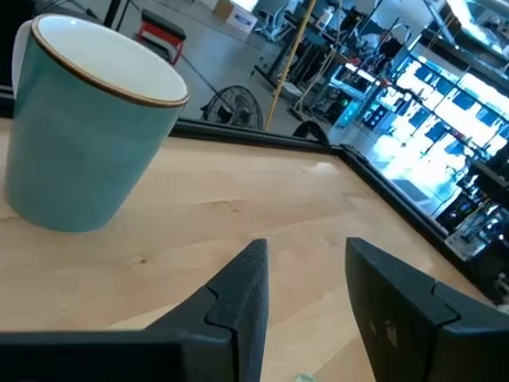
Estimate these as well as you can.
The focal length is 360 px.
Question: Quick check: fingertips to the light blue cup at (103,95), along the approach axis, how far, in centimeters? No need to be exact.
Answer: 10 cm

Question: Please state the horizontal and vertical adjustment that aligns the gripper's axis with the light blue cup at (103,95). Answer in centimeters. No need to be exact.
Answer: 10 cm left, 4 cm up

